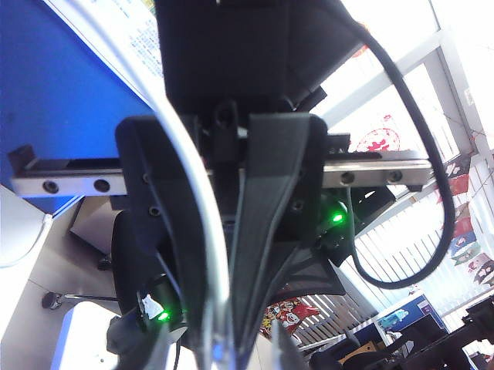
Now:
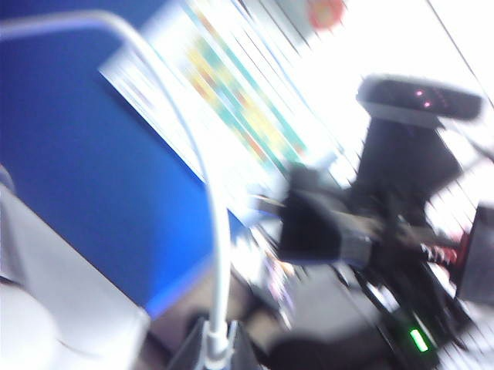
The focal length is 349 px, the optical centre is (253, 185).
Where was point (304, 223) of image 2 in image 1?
moved
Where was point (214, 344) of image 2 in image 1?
moved
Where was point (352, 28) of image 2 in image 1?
out of view
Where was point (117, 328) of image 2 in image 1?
[17, 238]
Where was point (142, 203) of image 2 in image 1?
[27, 90]
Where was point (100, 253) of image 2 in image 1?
out of view
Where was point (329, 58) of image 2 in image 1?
out of view
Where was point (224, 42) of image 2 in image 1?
out of view
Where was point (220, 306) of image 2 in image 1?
moved
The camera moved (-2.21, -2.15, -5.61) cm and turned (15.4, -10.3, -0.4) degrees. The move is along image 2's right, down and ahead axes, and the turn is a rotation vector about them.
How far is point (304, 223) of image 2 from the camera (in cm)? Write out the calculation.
Match in image 1: it moved, so can't triangulate
Estimated depth ≈ 20.8 cm
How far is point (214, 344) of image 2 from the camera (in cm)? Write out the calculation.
Match in image 1: it moved, so can't triangulate
Estimated depth ≈ 8.7 cm
